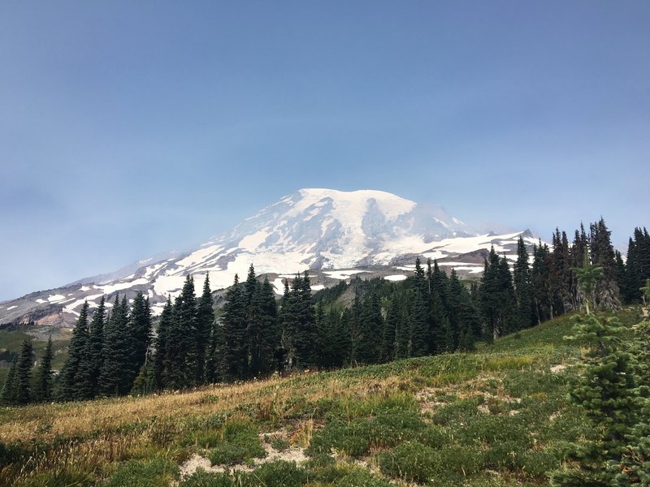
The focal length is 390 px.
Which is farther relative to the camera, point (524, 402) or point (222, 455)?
point (524, 402)

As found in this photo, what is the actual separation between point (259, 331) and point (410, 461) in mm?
63370

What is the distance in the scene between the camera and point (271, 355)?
7269 cm

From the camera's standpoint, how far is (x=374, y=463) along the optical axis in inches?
421

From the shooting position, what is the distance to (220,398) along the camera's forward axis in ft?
70.6

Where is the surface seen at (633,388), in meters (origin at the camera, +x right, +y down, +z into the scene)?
(5.64, 2.65, 7.15)

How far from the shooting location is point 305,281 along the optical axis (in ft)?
235

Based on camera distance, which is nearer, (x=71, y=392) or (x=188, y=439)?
(x=188, y=439)

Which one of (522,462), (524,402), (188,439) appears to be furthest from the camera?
(524,402)

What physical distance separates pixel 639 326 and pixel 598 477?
3542mm

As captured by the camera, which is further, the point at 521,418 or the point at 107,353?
the point at 107,353

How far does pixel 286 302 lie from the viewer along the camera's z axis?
2936 inches

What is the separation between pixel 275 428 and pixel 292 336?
52.1 metres

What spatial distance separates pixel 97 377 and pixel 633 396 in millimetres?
77565

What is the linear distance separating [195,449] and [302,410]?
511 centimetres

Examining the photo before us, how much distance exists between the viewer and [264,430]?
14141 mm

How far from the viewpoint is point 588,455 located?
7.30 m

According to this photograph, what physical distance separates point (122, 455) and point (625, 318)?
237 feet

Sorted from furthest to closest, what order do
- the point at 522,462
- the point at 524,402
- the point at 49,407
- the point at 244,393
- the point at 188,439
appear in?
the point at 49,407 > the point at 244,393 > the point at 524,402 > the point at 188,439 > the point at 522,462

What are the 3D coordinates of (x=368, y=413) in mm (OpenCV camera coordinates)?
(1713, 6708, 15414)

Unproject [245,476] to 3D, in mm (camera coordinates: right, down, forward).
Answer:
(-1870, 5515, 9234)

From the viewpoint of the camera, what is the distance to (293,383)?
24703 mm

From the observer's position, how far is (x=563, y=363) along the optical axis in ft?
73.6
